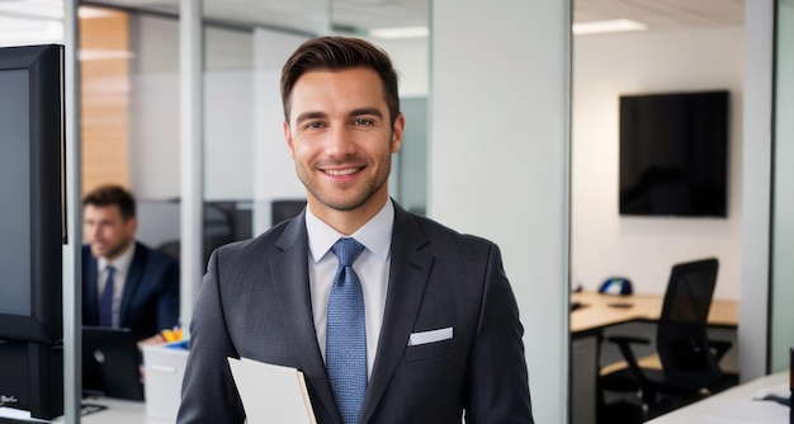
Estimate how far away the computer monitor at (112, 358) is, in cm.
392.4
